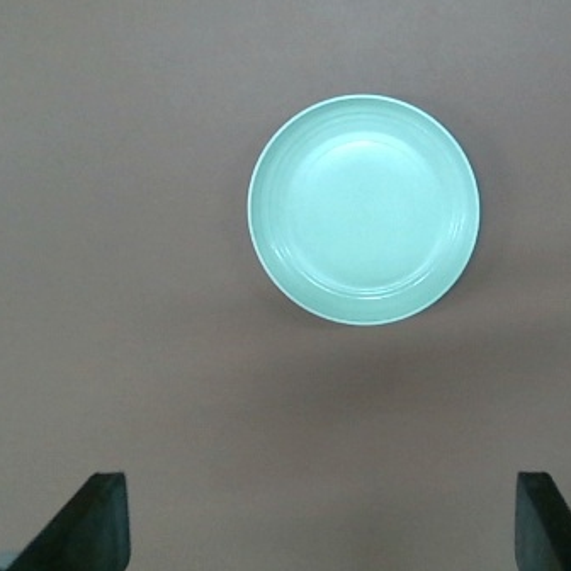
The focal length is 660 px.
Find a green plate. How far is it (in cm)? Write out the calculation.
Location: (362, 201)
Endpoints: (248, 209), (478, 209)
Apparent size = 478 − 248 = 230 px
True size ≈ 19.5 cm
Depth = focal length × true size / apparent size = 660 × 19.5 / 230 = 56.0 cm
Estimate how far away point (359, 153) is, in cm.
57.3
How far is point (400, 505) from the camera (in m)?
0.629
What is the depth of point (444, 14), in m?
0.555
